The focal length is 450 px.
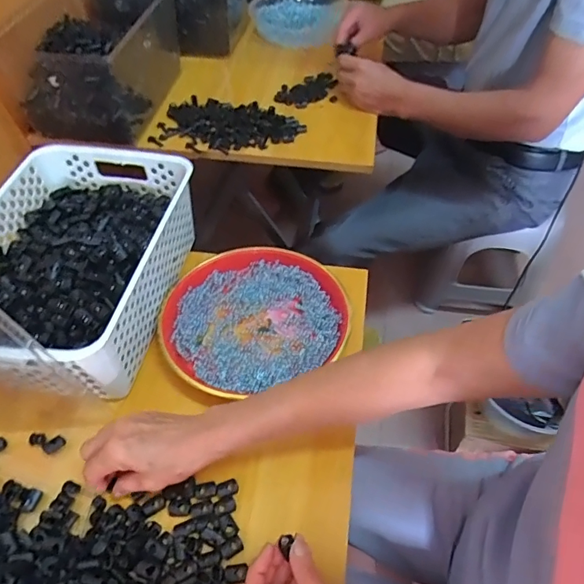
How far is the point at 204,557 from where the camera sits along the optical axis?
38.5 centimetres

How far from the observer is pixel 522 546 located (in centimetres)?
30.6

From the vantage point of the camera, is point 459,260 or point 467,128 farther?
point 459,260

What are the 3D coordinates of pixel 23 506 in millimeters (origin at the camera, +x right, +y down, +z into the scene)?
(-252, 204, 416)

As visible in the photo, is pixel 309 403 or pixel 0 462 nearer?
pixel 309 403

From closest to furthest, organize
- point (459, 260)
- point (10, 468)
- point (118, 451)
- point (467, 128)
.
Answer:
point (118, 451) < point (10, 468) < point (467, 128) < point (459, 260)

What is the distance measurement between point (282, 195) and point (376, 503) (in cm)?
112.5

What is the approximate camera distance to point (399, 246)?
898 millimetres

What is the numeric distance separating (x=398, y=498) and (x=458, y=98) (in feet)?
2.198

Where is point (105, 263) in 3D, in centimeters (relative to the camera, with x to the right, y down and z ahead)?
(-20.5, -2.8, 51.5)

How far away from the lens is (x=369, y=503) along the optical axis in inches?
17.95

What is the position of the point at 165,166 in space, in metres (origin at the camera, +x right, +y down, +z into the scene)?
(-0.158, -0.154, 0.605)

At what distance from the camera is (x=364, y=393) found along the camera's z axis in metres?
0.376

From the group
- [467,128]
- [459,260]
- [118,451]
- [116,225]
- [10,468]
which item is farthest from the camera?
[459,260]

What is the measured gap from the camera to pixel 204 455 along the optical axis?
0.379 m

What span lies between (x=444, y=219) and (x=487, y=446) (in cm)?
44.3

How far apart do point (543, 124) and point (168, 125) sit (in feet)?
2.073

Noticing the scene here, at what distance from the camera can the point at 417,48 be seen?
1.410 metres

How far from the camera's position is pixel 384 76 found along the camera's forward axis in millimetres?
834

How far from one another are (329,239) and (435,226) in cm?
21.9

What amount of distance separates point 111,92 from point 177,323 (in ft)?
1.518

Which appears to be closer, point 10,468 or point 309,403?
point 309,403

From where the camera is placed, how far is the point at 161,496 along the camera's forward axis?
1.376ft
